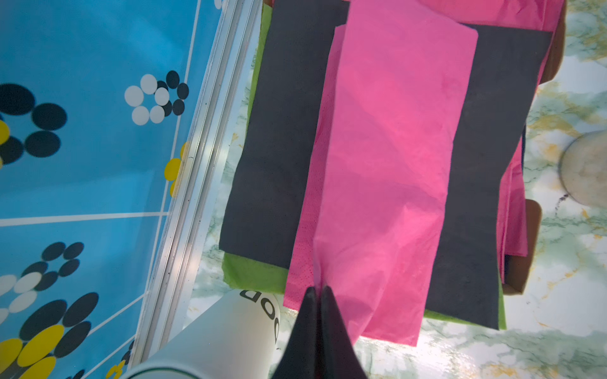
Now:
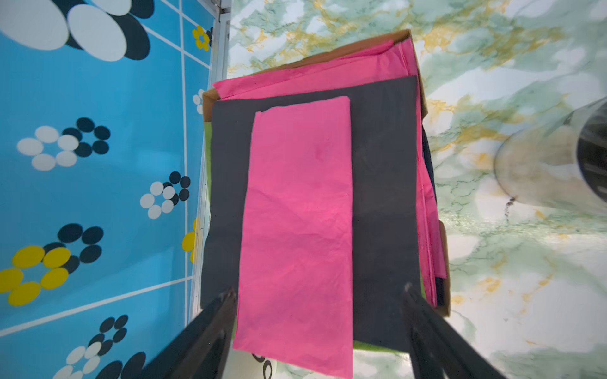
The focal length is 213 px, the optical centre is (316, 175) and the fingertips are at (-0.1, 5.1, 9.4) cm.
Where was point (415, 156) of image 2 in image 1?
[523, 125]
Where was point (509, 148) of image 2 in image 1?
[584, 145]
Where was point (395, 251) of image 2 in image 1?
[472, 221]
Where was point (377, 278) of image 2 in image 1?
[449, 245]
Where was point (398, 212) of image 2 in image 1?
[483, 180]
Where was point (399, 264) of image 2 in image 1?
[475, 235]
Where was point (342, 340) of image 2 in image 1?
[419, 306]
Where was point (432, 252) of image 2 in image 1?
[507, 229]
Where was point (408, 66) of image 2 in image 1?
[546, 20]
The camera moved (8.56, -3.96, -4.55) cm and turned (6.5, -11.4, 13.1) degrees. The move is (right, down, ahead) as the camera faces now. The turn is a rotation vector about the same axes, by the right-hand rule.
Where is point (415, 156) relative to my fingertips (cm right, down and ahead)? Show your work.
Match in image 1: (523, 125)
Lens distortion: small
Corrected for the turn = (523, 125) rotated by (-6.5, 11.4, -13.1) degrees = (595, 80)
Shift in x = 595 - 415 = 180 px
Pixels from centre = 595 - 316 = 279 px
Depth = (focal length * move right - pixels from centre * move ahead) / shift = (213 * 8.56 - 279 * (-4.55)) / 180 = (1823.28 - (-1269.45)) / 180 = 3092.73 / 180 = 17.2 cm
Right of the camera ≈ 7.9 cm
Down from the camera ≈ -1.4 cm
Offset = (right, down, depth) - fingertips = (7.9, -1.4, 17.2) - (-0.1, 5.1, 9.4) = (8.0, -6.5, 7.8) cm
Between the fingers? no
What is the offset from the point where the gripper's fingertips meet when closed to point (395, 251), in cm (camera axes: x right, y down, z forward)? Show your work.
Match in image 1: (472, 221)
Lens distortion: small
Corrected for the turn = (472, 221) rotated by (-6.5, 11.4, -13.1) degrees = (566, 208)
Shift in x = 566 - 395 = 171 px
Pixels from centre = 566 - 316 = 250 px
Depth = (focal length * move right - pixels from centre * move ahead) / shift = (213 * 8.56 - 250 * (-4.55)) / 171 = (1823.28 - (-1137.5)) / 171 = 2960.78 / 171 = 17.3 cm
Right of the camera ≈ 6.4 cm
Down from the camera ≈ 5.8 cm
Offset = (right, down, depth) - fingertips = (6.4, 5.8, 17.3) - (-0.1, 5.1, 9.4) = (6.5, 0.7, 7.9) cm
Between the fingers? no
